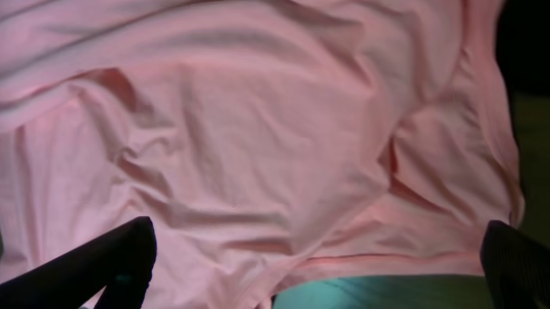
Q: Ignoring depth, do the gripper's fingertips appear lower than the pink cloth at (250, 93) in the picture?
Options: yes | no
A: yes
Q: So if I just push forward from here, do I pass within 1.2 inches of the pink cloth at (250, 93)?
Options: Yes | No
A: No
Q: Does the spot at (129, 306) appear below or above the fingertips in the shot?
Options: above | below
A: below
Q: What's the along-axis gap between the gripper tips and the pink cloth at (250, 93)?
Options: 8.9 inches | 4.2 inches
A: 8.9 inches
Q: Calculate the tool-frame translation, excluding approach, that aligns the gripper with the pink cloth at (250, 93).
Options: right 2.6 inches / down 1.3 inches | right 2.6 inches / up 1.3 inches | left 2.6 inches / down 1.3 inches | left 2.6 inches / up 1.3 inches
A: left 2.6 inches / down 1.3 inches
